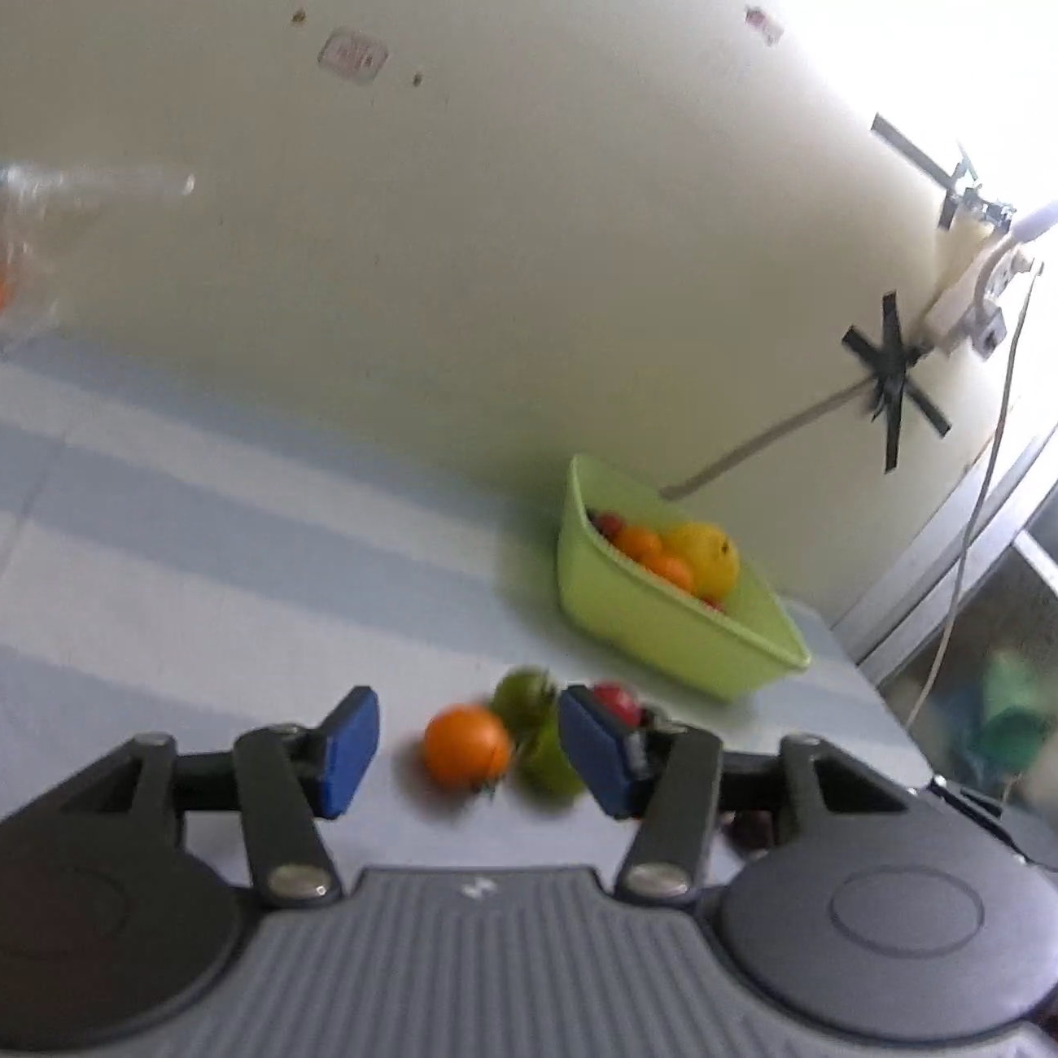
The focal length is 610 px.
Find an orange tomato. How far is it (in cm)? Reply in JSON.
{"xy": [465, 740], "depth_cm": 19.3}
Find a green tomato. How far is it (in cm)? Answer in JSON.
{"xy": [525, 696], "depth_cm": 23.1}
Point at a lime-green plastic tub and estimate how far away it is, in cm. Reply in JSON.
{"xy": [732, 652], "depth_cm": 31.2}
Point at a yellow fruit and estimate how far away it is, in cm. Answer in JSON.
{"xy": [710, 553], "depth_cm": 39.8}
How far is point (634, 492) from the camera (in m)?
0.447
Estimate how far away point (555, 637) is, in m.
0.314
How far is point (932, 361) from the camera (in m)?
0.443
